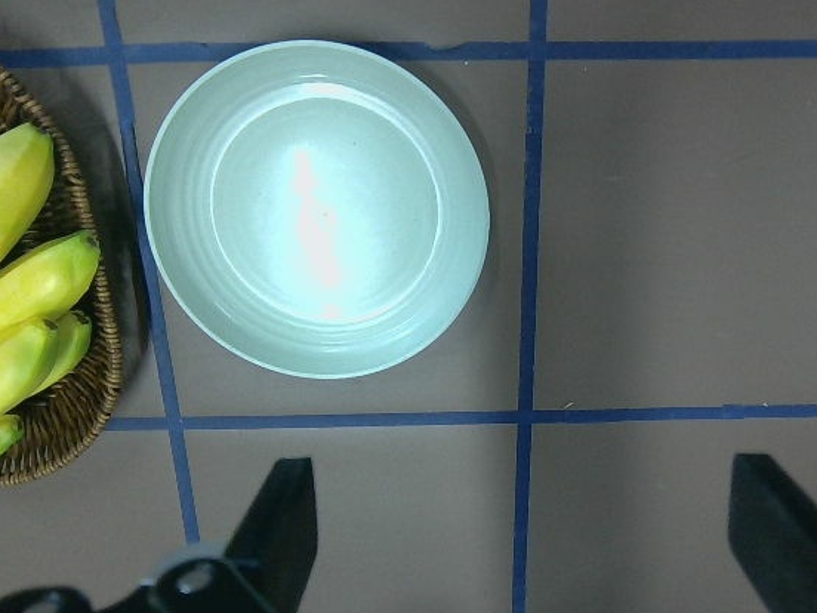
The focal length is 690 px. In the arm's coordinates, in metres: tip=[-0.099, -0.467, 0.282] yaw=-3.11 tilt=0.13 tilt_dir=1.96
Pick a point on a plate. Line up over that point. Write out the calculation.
Plate: at (317, 208)
Going straight down, the gripper lands at: (480, 223)
Error right in the image: about -0.098 m
Error up in the image: about 0.010 m
Image right, in the arm's axes = (cos(yaw), sin(yaw)) = (cos(-3.11), sin(-3.11)) = (-1.000, -0.032)
Image up, in the arm's axes = (-sin(yaw), cos(yaw)) = (0.032, -1.000)
Move = error right * image right + error up * image up = -0.098 * (-1.000, -0.032) + 0.010 * (0.032, -1.000) = (0.098, -0.007) m
New position = tip + move = (-0.099, -0.467) + (0.098, -0.007) = (-0.001, -0.474) m
Distance to move = sqrt(0.098^2 + (-0.007)^2) = 0.098 m
Lined up before moving (within 0.02 m)? 0.098 >= 0.02, so no
